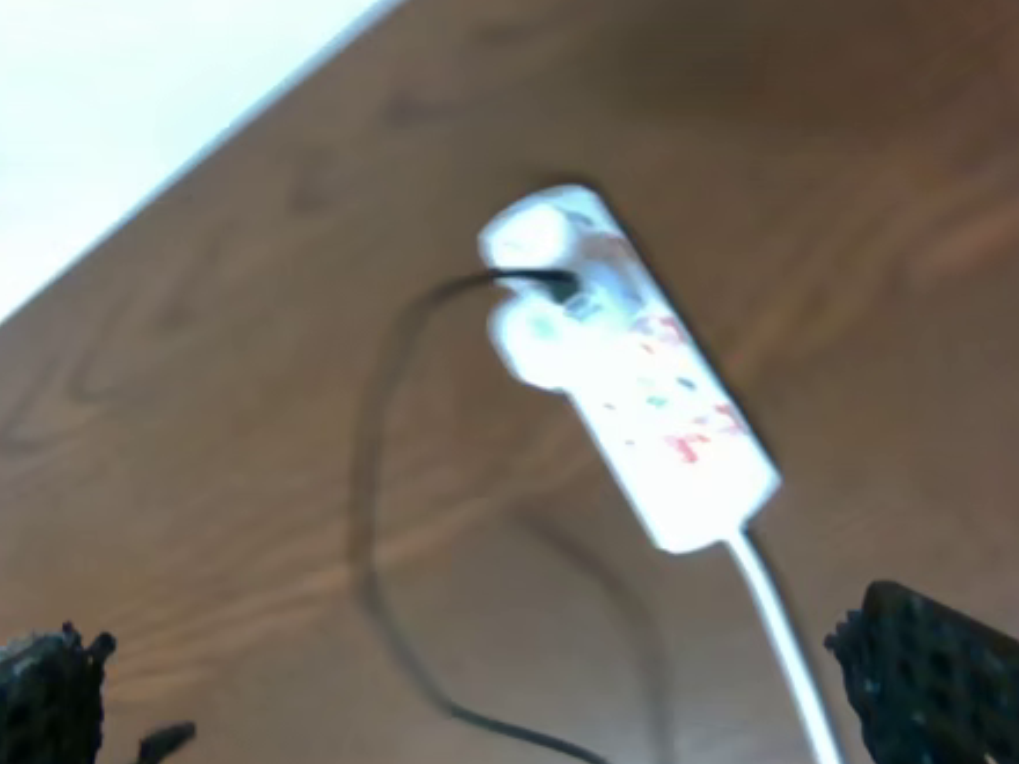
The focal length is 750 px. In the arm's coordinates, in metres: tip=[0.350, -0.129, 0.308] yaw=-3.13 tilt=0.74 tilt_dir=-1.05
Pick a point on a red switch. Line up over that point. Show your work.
Red switch: at (682, 415)
Going straight down, the gripper lands at: (705, 577)
Offset right in the image ≈ -0.004 m
Offset up in the image ≈ 0.081 m
Image right, in the arm's axes = (cos(yaw), sin(yaw)) = (cos(-3.13), sin(-3.13)) = (-1.000, -0.012)
Image up, in the arm's axes = (-sin(yaw), cos(yaw)) = (0.012, -1.000)
Move = offset right * image right + offset up * image up = -0.004 * (-1.000, -0.012) + 0.081 * (0.012, -1.000) = (0.005, -0.081) m
Goal = tip + move = (0.350, -0.129) + (0.005, -0.081) = (0.355, -0.210) m
Distance to move = sqrt(0.005^2 + (-0.081)^2) = 0.081 m
Lined up to begin with (within 0.02 m)? 0.081 >= 0.02, so no
